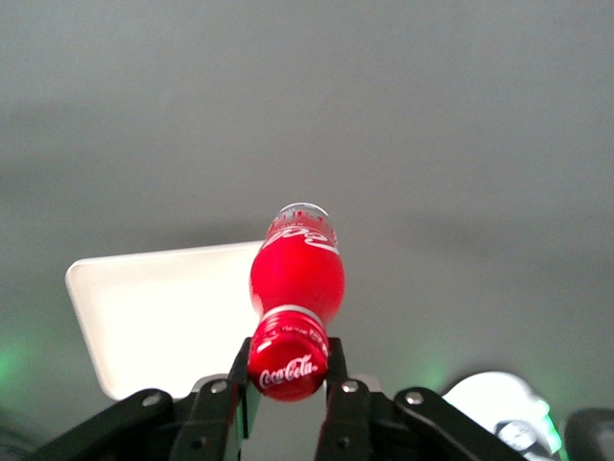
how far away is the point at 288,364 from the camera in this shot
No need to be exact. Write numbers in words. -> twelve centimetres
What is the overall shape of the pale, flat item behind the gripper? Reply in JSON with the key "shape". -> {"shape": "rectangle with rounded corners"}
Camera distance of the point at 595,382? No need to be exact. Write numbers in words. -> fifty-nine centimetres
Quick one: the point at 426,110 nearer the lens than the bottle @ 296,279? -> nope
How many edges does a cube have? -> 12 edges
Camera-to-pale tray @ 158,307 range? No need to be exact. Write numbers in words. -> fifty-nine centimetres
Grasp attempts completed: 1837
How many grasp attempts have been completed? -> 1837 grasp attempts
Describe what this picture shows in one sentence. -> A black gripper is at a red Coca-Cola bottle, with a pale tray and a round white object on a plain surface behind it.
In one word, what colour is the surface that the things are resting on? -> Grey
